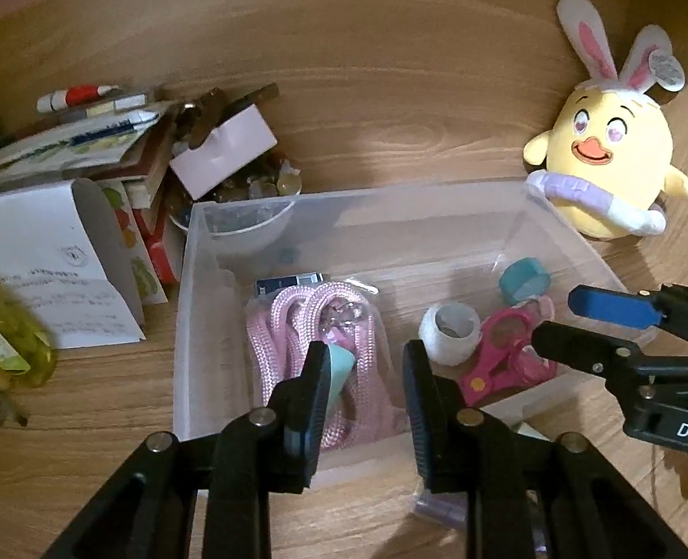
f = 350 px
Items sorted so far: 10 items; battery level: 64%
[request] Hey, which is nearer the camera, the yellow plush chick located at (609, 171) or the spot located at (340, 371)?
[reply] the spot located at (340, 371)
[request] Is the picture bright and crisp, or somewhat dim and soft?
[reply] The picture is somewhat dim and soft, though the main objects are still easy to make out.
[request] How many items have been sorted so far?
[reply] 10 items
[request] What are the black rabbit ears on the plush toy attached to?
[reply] Its head, but the ears are white and pink
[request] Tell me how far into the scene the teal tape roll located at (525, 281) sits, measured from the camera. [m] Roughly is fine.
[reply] 0.23 m
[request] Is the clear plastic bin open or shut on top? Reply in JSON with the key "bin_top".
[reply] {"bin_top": "open"}
